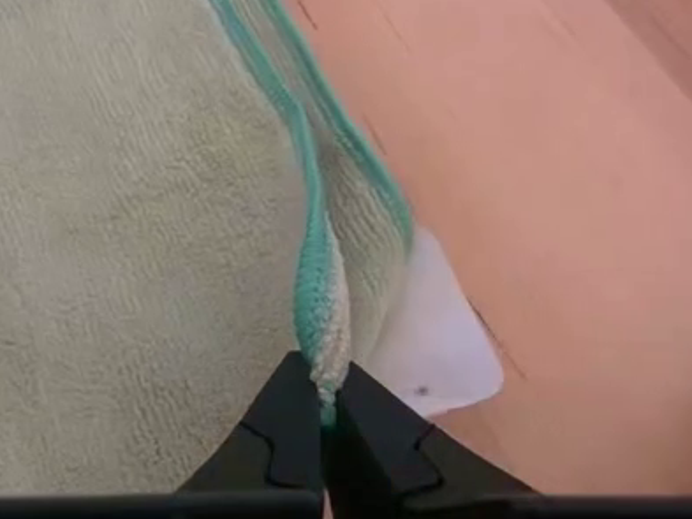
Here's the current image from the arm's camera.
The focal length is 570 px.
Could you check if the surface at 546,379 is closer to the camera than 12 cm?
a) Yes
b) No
b
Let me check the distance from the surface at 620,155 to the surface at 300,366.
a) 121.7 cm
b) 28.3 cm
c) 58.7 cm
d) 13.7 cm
d
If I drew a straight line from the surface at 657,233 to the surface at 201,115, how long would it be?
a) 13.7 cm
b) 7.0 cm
a
